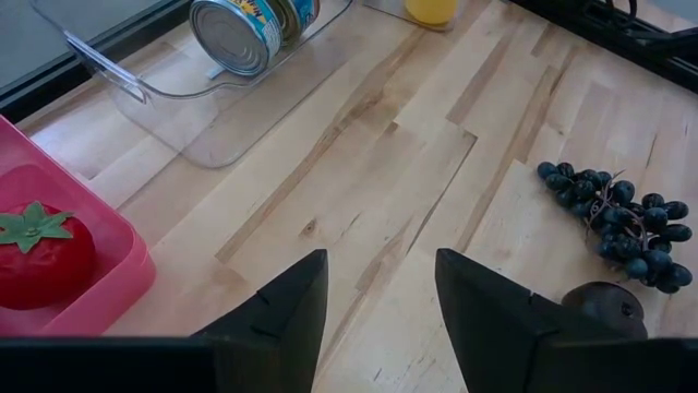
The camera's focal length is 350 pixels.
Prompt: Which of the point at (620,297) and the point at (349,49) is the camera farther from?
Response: point at (349,49)

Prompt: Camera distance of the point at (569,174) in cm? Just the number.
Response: 36.1

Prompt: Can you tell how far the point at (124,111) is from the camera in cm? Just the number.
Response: 34.3

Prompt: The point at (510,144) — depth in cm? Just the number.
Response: 39.2

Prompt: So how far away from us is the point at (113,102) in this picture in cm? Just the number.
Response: 34.7

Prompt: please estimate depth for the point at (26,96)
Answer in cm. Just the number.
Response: 32.1

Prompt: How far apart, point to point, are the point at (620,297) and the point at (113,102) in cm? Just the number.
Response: 48.2

